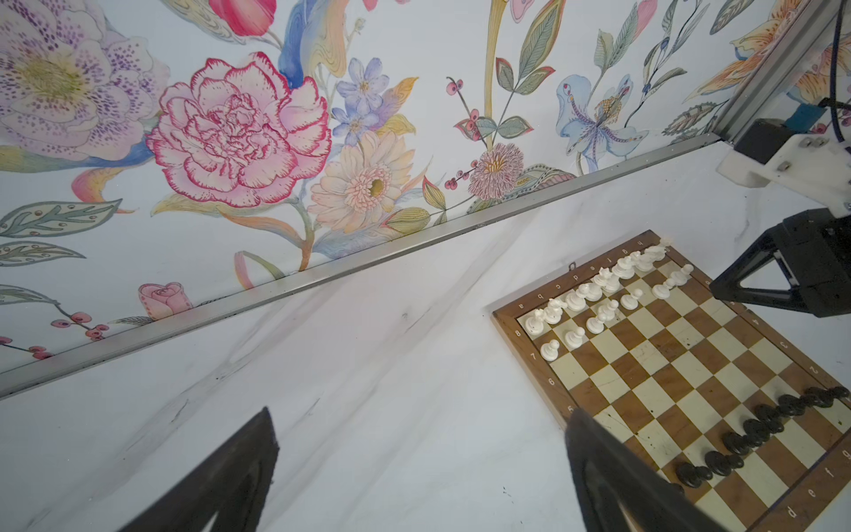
- Out of the white plastic pawn at 574,337 and the board at 672,377, which is closer to the end effector?
= white plastic pawn
